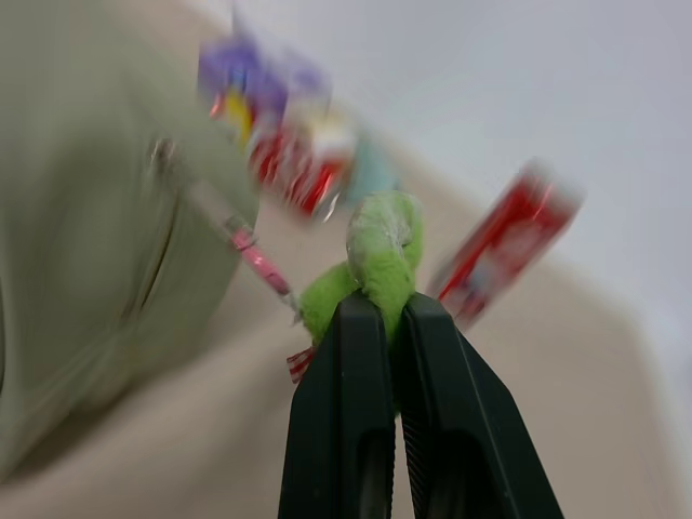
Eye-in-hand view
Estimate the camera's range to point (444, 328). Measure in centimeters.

7.5 cm

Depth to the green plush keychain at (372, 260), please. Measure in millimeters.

86 mm

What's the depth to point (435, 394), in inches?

2.5 in

